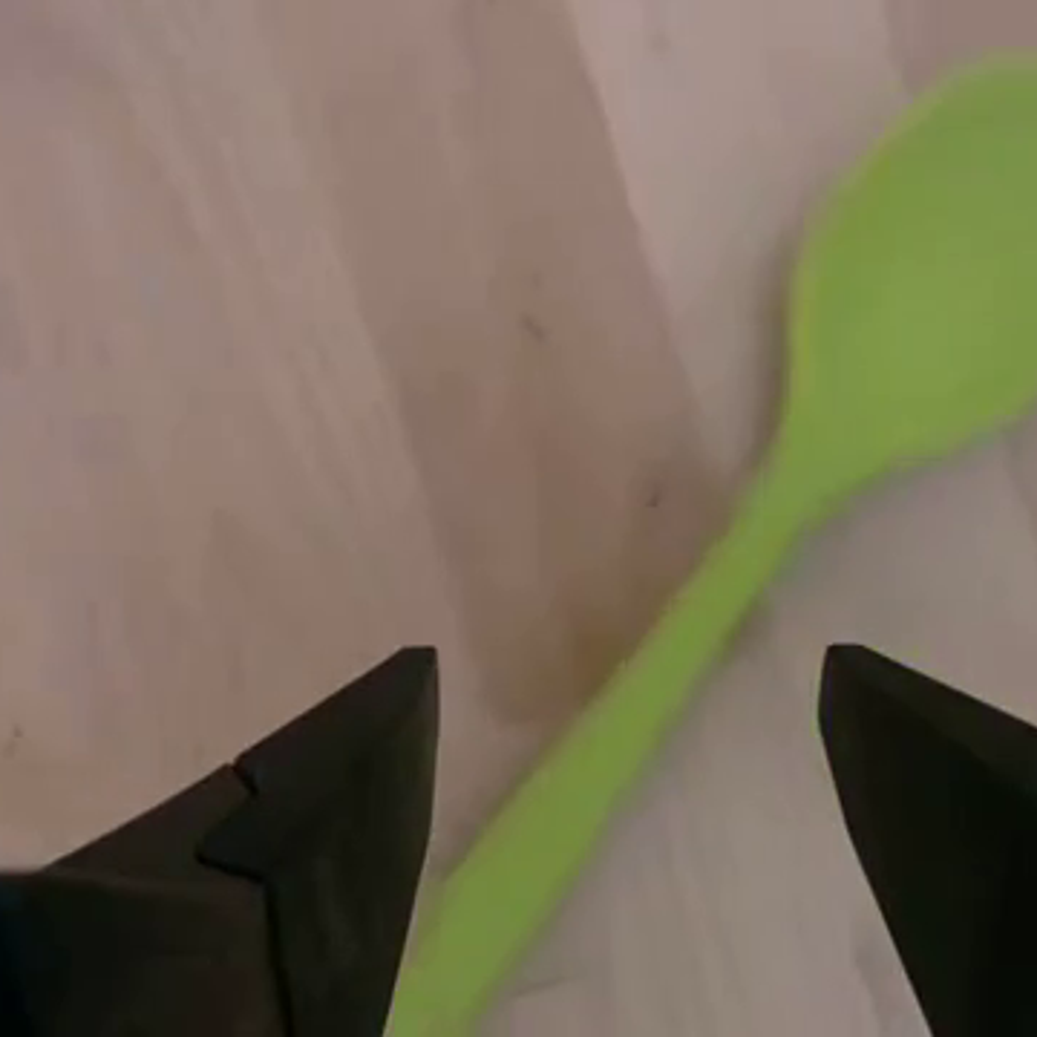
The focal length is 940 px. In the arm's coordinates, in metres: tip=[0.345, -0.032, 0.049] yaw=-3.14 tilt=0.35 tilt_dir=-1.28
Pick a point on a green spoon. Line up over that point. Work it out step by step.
Green spoon: pixel (966, 249)
Where the gripper would land: (629, 629)
Gap right in the picture ≈ 0.051 m
Gap up in the picture ≈ 0.060 m
Picture right, in the arm's axes = (cos(yaw), sin(yaw)) = (cos(-3.14), sin(-3.14)) = (-1.000, -0.002)
Picture up, in the arm's axes = (-sin(yaw), cos(yaw)) = (0.002, -1.000)
Move = gap right × picture right + gap up × picture up = 0.051 × (-1.000, -0.002) + 0.060 × (0.002, -1.000) = (-0.051, -0.060) m
Goal = tip + move = (0.345, -0.032) + (-0.051, -0.060) = (0.294, -0.092) m
Distance to move = √((-0.051)² + (-0.060)²) = 0.079 m
Lined up before the move (within 0.02 m)? 0.079 ≥ 0.02, so no
